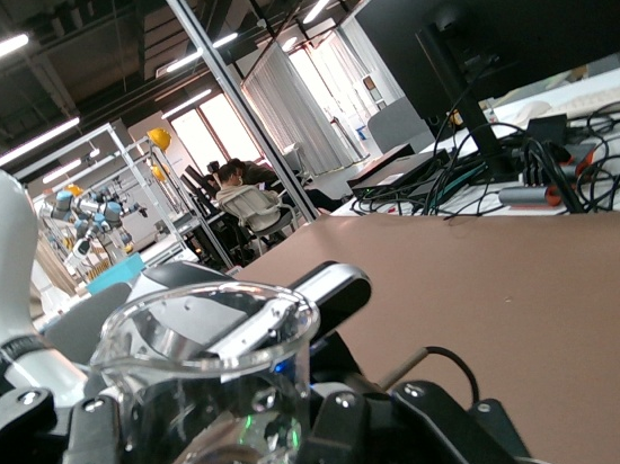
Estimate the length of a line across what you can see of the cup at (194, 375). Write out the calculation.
Actual span ≈ 5.4 cm
Endpoints: (103, 375), (308, 375)
Span in the image = 308 − 103 = 205 px
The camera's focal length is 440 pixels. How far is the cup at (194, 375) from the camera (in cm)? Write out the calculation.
Depth = focal length × actual span ÷ span in the image = 440 × 5.4 ÷ 205 = 11.6 cm
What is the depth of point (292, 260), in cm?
112.1
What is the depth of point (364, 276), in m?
0.250
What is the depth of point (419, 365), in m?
0.467
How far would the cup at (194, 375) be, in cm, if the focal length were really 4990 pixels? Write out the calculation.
Depth = focal length × actual span ÷ span in the image = 4990 × 5.4 ÷ 205 = 131.4 cm
